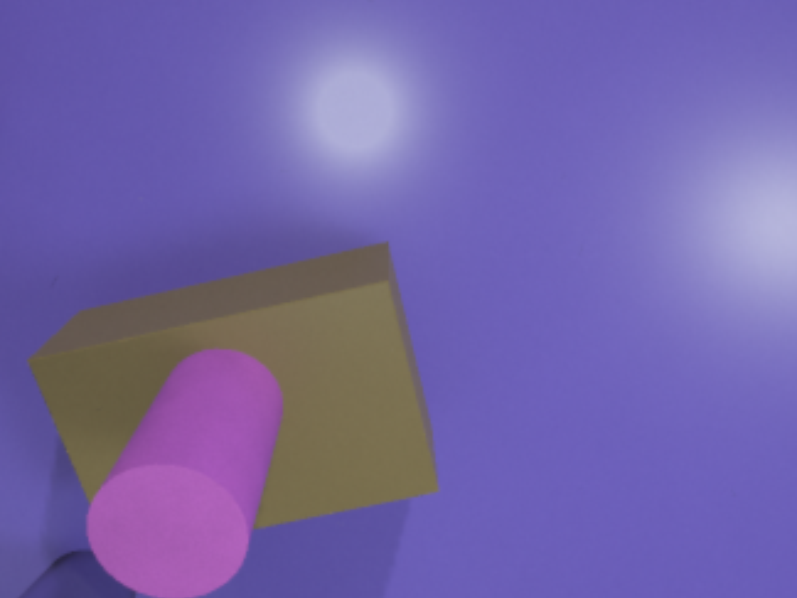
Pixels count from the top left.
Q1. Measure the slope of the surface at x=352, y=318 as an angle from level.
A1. 0 degrees

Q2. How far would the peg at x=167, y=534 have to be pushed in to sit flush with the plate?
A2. 67 mm

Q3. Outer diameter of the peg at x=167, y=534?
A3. 36 mm

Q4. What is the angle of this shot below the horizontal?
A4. 72 degrees

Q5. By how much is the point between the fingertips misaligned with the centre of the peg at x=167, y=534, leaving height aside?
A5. 49 mm

